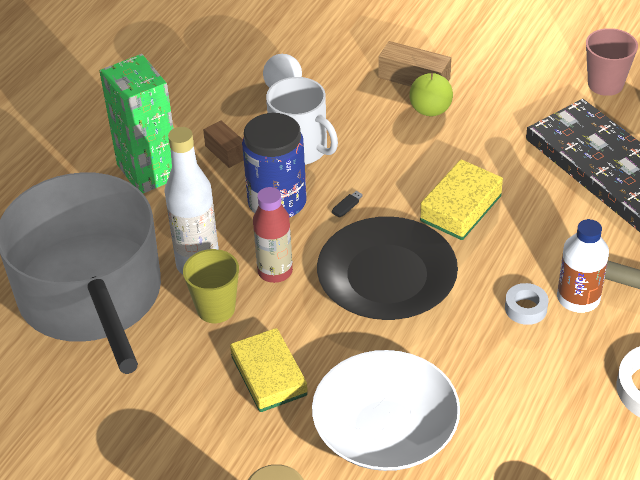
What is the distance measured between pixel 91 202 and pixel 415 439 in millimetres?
557

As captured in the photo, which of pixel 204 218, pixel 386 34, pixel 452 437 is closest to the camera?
pixel 452 437

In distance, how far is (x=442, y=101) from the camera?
2.006 meters

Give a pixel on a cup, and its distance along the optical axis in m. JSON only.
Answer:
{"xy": [609, 60], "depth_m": 2.003}

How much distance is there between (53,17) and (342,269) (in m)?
0.749

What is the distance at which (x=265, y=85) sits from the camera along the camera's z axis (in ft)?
6.909

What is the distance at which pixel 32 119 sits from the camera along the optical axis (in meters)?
2.066

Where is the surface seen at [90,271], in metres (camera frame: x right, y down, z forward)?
(-0.310, 0.043, 1.839)

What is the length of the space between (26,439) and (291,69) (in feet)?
2.335

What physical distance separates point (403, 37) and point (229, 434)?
0.808 m

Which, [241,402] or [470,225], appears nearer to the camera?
[241,402]

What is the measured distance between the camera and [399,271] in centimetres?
182.2

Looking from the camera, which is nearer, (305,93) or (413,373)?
(413,373)

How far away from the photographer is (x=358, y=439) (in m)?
1.635

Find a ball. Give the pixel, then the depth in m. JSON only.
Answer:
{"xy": [281, 68], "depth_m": 2.048}

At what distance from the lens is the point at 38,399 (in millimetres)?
1696

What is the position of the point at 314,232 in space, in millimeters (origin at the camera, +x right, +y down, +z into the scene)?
(-8, -10, 1883)

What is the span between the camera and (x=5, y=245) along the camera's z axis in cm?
176.8

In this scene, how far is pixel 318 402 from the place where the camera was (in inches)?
64.54
